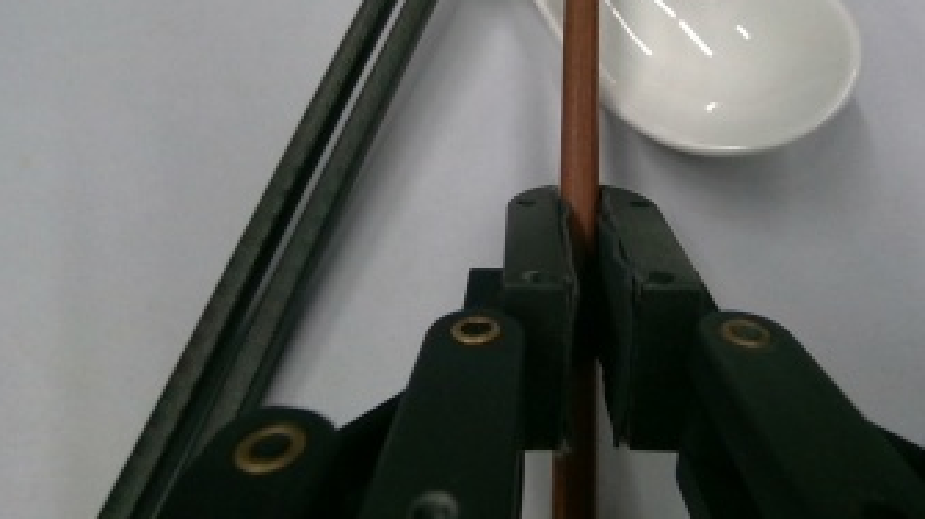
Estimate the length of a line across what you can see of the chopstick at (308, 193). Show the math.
True size ≈ 1.3 cm
Edge pixels: (275, 176), (339, 209)
Size in the image = √((339 − 275)² + (209 − 176)²) = 72 px
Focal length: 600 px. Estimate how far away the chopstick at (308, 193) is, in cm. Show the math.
Distance from the camera = focal length × true size ÷ size in the image = 600 × 1.3 ÷ 72 = 10.8 cm
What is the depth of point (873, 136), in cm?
11.8
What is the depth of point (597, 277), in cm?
8.7
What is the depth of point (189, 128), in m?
0.126
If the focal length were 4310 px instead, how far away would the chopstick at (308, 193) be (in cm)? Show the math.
Distance from the camera = focal length × true size ÷ size in the image = 4310 × 1.3 ÷ 72 = 77.8 cm
